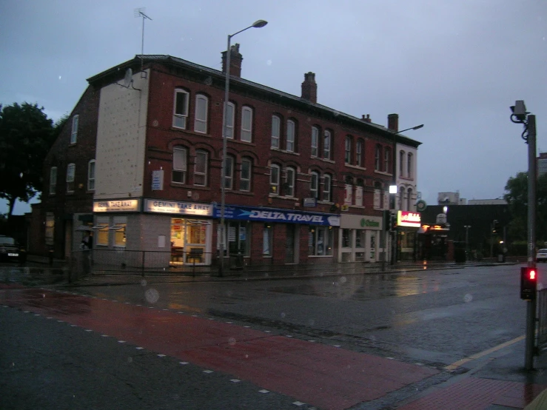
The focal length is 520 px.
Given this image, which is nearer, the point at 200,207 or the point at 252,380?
the point at 252,380

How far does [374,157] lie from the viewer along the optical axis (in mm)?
43500

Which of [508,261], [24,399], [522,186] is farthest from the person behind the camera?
[522,186]

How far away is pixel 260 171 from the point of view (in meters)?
33.0

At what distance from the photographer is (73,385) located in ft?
21.5

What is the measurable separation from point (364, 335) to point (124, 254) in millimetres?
17809

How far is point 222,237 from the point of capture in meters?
24.2

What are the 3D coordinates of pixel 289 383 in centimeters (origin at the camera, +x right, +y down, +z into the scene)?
(21, 247, 717)

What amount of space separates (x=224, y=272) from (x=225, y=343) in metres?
16.4

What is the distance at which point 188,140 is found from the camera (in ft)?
94.5

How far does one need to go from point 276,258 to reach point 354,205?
9.74m

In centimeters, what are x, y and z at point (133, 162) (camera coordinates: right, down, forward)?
(-744, -226, 2766)

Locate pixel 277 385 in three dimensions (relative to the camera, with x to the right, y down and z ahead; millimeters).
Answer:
(60, 2451, 7043)

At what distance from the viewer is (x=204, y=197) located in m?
29.6

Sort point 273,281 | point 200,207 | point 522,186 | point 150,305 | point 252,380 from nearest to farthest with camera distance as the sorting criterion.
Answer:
point 252,380 < point 150,305 < point 273,281 < point 200,207 < point 522,186

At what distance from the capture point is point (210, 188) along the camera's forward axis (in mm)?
29906

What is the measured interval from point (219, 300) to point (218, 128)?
659 inches

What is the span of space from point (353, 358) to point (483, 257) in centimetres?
5700

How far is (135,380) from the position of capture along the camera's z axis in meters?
6.88

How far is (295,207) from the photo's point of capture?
117 feet

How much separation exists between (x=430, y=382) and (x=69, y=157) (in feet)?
102

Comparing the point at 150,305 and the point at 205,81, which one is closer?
the point at 150,305

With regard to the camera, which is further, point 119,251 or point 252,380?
point 119,251
